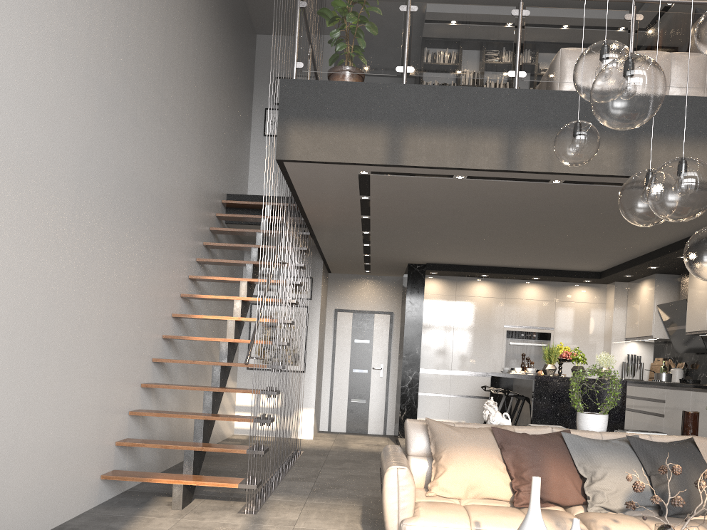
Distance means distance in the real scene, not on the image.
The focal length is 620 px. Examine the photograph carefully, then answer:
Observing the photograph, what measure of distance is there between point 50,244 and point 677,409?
640 centimetres

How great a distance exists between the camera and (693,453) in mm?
3732

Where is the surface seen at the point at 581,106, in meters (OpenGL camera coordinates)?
(1.67, 1.14, -4.81)

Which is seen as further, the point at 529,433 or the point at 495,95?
the point at 495,95

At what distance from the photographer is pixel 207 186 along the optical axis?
7342 millimetres

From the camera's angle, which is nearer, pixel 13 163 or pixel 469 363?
pixel 13 163

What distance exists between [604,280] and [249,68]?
5.90m

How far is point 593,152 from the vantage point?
272cm

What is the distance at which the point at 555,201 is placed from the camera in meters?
5.48

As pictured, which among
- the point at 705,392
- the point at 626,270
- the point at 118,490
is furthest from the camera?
the point at 626,270

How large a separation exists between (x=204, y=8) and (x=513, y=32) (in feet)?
11.9

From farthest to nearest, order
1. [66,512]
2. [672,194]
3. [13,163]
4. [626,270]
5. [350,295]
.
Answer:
[350,295] > [626,270] > [66,512] > [13,163] > [672,194]

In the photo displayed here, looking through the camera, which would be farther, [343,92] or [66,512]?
[343,92]

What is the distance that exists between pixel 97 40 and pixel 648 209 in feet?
12.2

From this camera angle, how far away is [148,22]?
5472mm

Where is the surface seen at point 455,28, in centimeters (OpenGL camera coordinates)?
(76, 174, -501)

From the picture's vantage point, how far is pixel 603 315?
30.3 ft

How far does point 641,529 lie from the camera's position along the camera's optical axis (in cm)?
316

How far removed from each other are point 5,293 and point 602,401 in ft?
17.0

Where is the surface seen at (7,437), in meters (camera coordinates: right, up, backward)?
(-1.90, -0.94, -3.32)

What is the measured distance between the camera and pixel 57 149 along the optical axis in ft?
12.9

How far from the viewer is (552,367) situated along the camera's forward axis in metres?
6.17

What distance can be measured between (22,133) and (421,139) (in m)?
2.63
